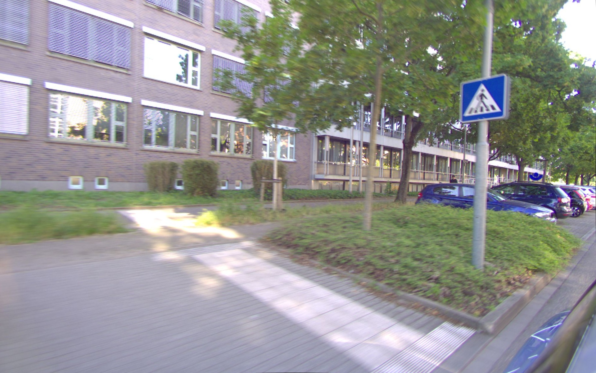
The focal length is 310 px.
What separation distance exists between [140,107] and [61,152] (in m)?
3.97

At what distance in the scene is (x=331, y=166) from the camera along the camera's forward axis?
25647 mm

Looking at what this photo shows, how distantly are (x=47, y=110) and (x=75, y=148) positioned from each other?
1792mm

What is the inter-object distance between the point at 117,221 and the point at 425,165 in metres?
35.8

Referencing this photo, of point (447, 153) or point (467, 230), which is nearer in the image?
point (467, 230)

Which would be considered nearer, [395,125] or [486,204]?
[486,204]

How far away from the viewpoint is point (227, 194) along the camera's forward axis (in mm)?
14061

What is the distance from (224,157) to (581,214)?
1892 cm

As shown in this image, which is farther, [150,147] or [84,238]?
[150,147]

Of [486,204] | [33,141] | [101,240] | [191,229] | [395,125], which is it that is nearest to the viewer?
[101,240]

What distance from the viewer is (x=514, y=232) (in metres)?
6.03

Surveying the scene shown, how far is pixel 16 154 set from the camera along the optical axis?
12.6 meters

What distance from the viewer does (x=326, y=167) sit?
23392mm

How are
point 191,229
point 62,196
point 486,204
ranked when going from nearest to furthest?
1. point 191,229
2. point 486,204
3. point 62,196

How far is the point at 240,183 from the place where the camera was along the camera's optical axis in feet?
64.8

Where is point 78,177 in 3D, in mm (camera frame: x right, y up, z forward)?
(-9868, 251, 14087)

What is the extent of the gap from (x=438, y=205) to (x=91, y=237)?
353 inches

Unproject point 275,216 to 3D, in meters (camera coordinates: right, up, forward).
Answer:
(-0.57, -0.99, 9.45)

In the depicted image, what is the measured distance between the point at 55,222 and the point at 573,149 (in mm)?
32318

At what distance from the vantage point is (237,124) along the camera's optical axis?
19.6 metres

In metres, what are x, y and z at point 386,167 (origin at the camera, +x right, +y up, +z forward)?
(9.43, 1.52, 31.29)

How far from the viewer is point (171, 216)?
8767 millimetres

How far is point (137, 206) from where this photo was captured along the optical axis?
10.1m
